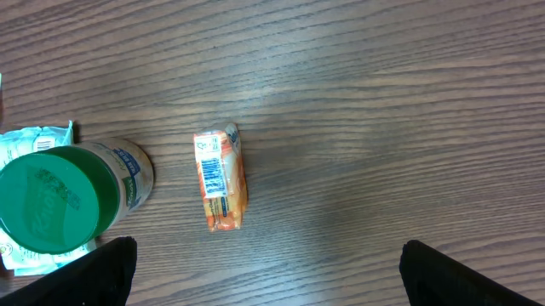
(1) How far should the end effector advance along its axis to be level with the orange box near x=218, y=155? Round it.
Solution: 0.10 m
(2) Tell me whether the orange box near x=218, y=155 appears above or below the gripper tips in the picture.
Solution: above
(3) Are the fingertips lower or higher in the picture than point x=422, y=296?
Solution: higher
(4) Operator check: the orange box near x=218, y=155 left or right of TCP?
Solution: left
